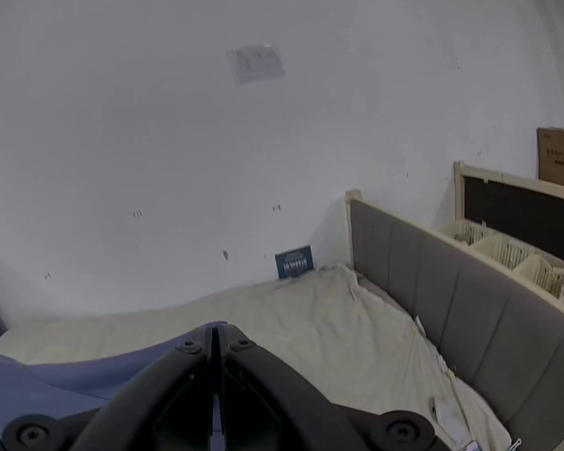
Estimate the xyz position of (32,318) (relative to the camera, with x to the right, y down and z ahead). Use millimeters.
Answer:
(-1425, 592, 964)

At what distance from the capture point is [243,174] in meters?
1.07

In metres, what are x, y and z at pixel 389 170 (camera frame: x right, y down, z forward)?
(0.553, -0.264, 1.244)

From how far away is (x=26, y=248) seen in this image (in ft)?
2.86

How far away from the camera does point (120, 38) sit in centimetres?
75.9

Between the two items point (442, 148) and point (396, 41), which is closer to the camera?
point (396, 41)

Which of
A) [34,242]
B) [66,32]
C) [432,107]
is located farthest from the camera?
[432,107]

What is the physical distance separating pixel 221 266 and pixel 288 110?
0.75 metres

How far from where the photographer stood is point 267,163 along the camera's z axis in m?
1.08

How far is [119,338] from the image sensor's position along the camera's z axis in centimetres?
86.8

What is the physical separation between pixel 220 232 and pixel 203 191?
197 mm

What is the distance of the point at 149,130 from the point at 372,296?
1082 mm

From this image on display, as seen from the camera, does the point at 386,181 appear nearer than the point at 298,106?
No

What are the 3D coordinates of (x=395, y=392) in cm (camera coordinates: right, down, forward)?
(30.8, 41.0, 53.8)

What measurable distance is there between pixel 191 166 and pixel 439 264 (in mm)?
946

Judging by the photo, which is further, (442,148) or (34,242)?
(442,148)

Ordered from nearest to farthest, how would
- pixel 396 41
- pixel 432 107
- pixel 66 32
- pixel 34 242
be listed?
pixel 66 32 < pixel 34 242 < pixel 396 41 < pixel 432 107

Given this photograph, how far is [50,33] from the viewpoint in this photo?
0.63m

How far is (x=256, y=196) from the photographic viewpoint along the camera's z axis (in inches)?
43.78

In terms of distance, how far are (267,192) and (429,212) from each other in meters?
0.97

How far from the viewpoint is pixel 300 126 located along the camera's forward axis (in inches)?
42.34

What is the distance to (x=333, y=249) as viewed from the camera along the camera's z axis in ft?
4.18

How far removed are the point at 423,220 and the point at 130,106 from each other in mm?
1587
